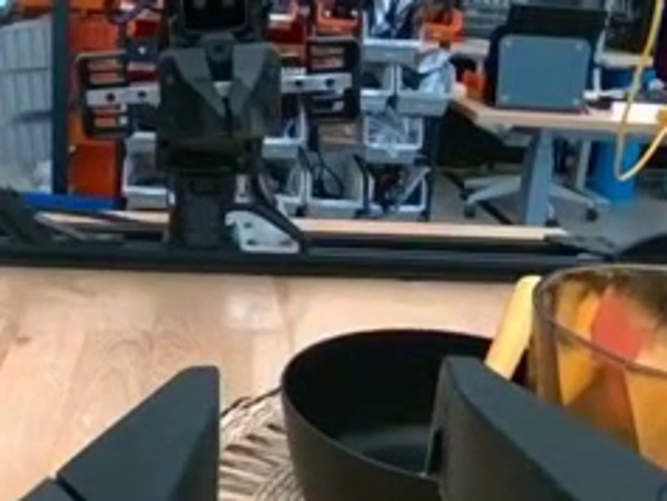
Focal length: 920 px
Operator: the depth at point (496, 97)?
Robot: 2351 mm.
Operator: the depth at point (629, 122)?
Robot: 2338 mm.
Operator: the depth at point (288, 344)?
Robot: 629 mm.
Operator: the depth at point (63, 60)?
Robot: 2584 mm.
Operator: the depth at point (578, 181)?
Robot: 3869 mm.
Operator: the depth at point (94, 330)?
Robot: 622 mm.
